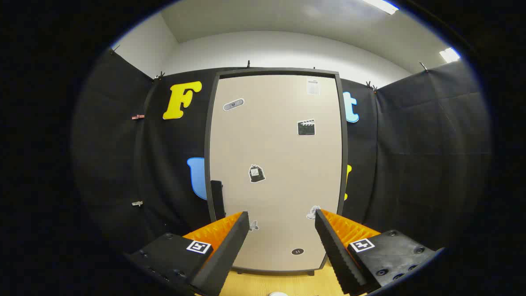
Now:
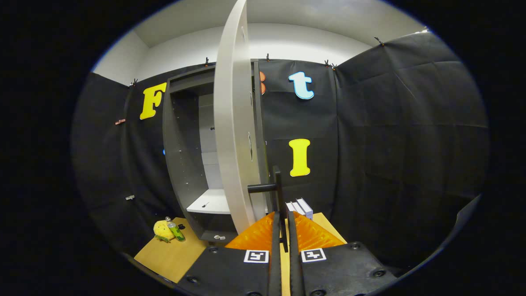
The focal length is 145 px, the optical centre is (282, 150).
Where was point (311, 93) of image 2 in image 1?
[356, 116]
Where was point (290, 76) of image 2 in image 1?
hidden
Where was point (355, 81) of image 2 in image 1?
[397, 107]
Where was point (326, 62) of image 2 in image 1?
[367, 84]
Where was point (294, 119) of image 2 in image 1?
hidden
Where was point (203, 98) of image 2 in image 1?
hidden
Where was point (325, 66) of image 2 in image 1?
[367, 88]
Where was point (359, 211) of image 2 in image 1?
hidden
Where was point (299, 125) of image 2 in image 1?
hidden
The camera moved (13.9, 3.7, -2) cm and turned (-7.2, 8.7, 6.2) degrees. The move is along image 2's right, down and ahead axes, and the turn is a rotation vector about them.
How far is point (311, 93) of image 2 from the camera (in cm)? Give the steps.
Same point in image 1: (356, 116)
Lens distortion: too large to triangulate
Depth ≈ 98.8 cm
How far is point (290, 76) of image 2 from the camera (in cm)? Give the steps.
Same point in image 1: hidden, so can't triangulate
Depth ≈ 94.7 cm
